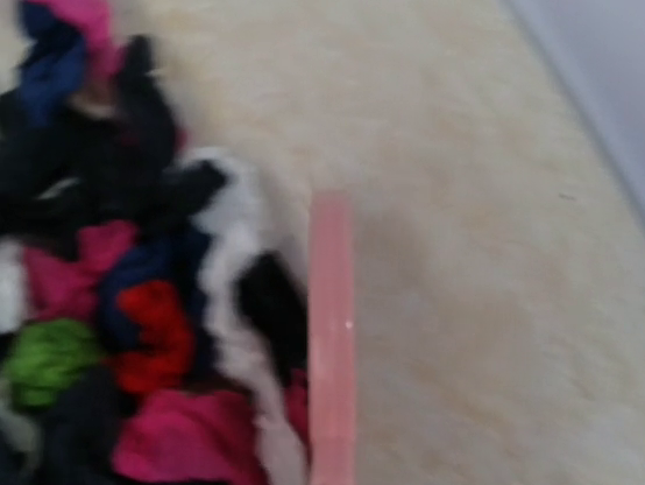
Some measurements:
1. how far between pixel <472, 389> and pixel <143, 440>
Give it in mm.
Estimated: 172 millimetres.
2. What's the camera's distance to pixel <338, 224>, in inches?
Approximately 5.2 inches.
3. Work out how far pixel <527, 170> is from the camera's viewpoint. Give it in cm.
It's 34.2 centimetres away.
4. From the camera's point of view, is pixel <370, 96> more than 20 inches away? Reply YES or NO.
NO
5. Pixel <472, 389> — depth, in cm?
Approximately 28.4 centimetres.
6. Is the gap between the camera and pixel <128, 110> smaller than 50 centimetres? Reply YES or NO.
YES
